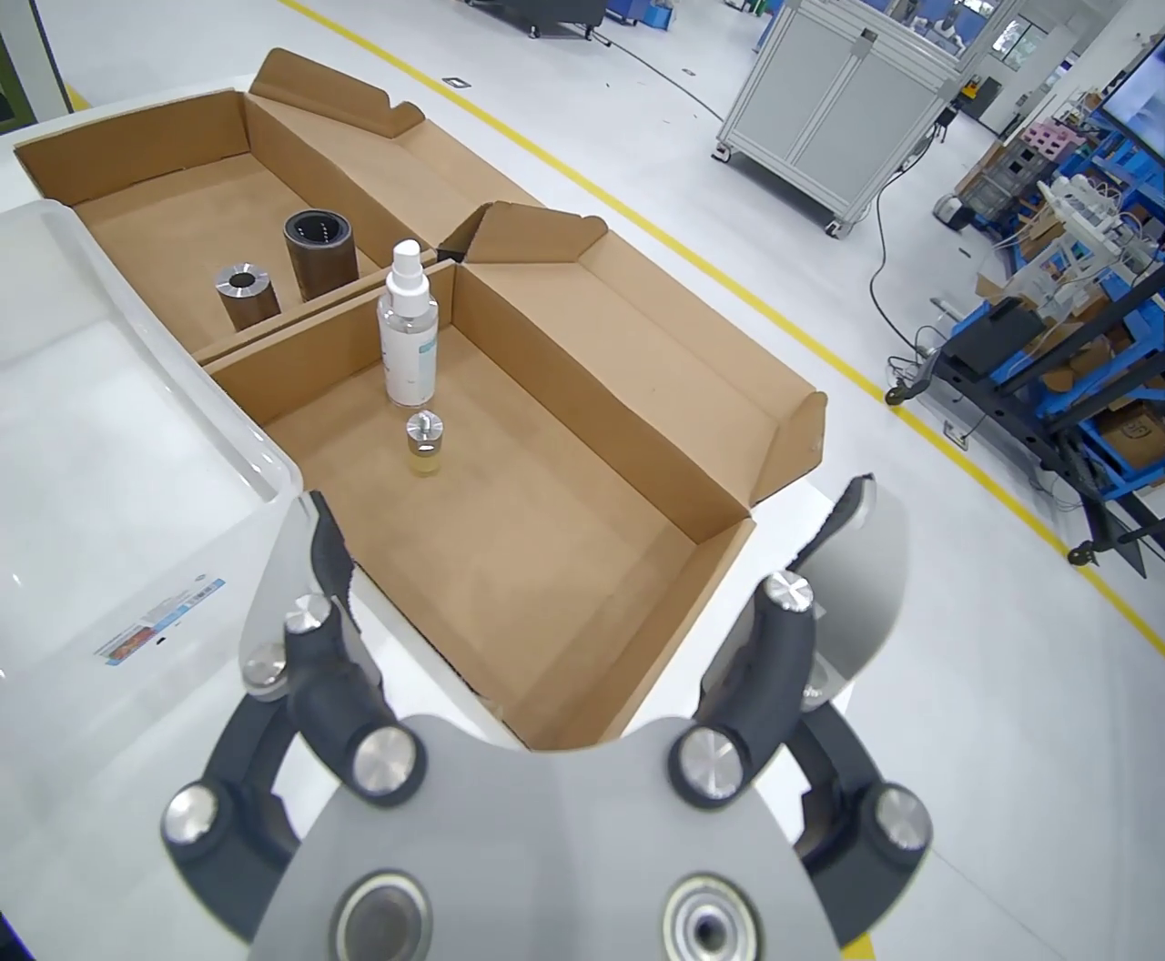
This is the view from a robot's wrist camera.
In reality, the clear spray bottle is 1.5 inches wide.
